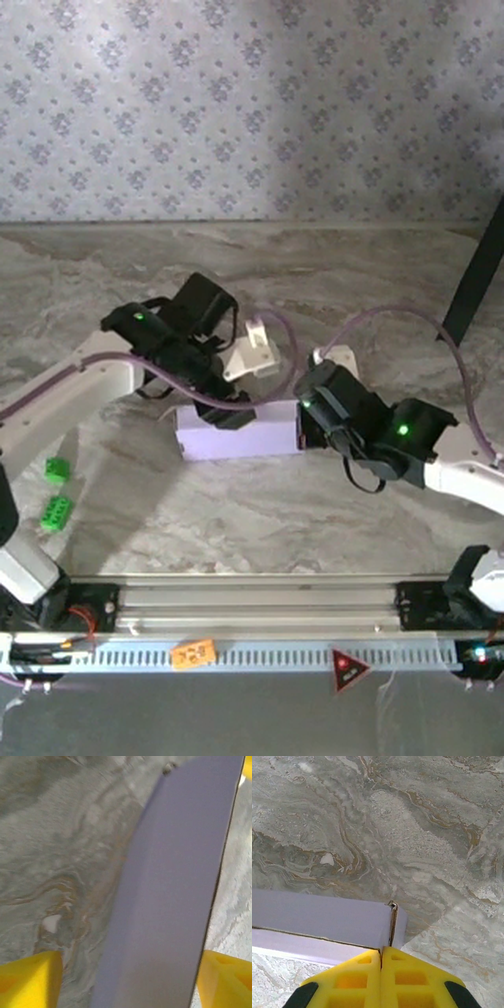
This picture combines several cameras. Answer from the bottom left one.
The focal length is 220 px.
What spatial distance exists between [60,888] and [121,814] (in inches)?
4.37

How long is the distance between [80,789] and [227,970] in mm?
245

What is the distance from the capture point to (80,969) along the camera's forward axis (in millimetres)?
242

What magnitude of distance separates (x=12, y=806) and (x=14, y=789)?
20 millimetres

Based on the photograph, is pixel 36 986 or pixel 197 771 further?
pixel 197 771

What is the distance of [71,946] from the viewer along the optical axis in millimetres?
243

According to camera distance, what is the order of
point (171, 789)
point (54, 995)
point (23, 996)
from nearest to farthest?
point (23, 996)
point (54, 995)
point (171, 789)

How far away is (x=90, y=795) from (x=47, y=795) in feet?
0.163

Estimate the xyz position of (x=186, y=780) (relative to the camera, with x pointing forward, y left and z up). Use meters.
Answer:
(0.100, -0.028, 0.047)

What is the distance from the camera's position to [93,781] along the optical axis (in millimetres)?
255

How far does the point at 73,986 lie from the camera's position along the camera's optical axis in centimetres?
24.0

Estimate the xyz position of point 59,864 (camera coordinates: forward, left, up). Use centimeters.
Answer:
(24.8, 7.6, 2.0)

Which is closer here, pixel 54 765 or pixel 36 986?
pixel 36 986

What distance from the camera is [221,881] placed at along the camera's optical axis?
25.3cm

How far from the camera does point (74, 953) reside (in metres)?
0.242

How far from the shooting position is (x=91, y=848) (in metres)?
0.250

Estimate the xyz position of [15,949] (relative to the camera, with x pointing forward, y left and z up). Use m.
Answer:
(0.240, 0.123, -0.076)

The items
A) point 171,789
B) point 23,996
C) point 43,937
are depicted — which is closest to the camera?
point 23,996

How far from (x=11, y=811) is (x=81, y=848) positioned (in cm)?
9.3

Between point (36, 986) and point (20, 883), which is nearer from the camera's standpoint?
point (36, 986)

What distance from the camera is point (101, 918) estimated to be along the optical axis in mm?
246

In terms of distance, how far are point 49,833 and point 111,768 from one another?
0.106m

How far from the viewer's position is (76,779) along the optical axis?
0.835 ft
